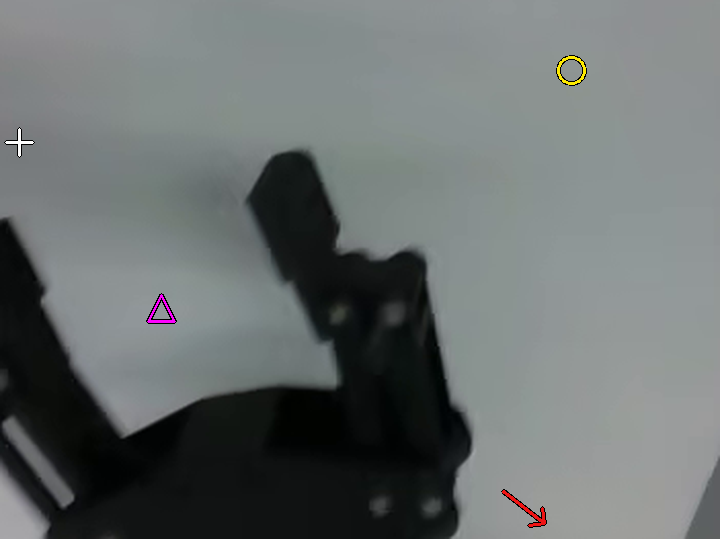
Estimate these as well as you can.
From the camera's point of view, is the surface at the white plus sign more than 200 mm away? Yes
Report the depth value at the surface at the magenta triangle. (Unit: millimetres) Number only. 367
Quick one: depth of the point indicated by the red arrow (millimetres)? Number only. 444
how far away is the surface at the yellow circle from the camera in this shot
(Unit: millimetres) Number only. 314
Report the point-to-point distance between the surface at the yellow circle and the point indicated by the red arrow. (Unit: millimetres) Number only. 191
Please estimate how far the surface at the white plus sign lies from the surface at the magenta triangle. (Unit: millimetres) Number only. 68
